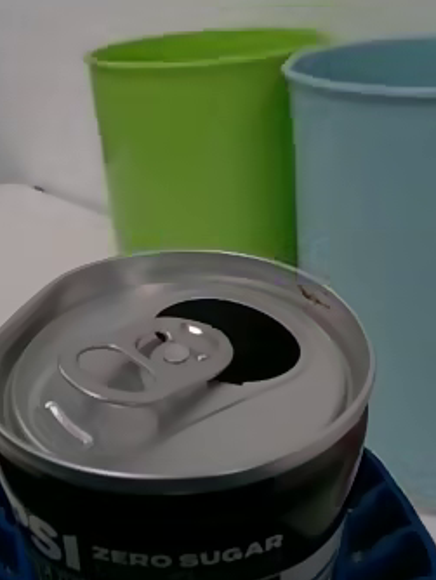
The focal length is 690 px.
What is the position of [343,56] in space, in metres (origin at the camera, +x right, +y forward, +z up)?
(0.072, 0.389, 0.135)

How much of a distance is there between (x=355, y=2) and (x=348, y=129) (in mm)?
208

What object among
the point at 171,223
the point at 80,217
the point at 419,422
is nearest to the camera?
the point at 419,422

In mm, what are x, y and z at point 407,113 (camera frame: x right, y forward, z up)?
(75, 271, 71)

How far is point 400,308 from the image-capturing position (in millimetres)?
319

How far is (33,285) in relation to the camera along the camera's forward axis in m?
0.637

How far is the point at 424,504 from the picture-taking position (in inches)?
14.41

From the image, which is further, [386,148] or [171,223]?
[171,223]

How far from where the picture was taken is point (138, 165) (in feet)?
1.358

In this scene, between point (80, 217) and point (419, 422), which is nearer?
point (419, 422)

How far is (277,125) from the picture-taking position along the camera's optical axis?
1.293 feet

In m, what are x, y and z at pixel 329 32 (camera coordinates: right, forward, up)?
(0.079, 0.478, 0.184)

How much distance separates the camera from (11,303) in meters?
0.609

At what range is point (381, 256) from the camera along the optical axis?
311 millimetres

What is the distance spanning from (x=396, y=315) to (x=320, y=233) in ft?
0.175

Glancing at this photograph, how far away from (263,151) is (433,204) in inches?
5.37

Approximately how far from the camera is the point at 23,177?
0.906m

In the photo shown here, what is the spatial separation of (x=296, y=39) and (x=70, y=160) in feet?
1.306

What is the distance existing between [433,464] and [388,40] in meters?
0.238

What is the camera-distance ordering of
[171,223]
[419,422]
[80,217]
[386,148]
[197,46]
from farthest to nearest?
1. [80,217]
2. [197,46]
3. [171,223]
4. [419,422]
5. [386,148]

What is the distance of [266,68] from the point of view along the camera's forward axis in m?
0.376

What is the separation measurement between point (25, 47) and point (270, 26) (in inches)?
15.15
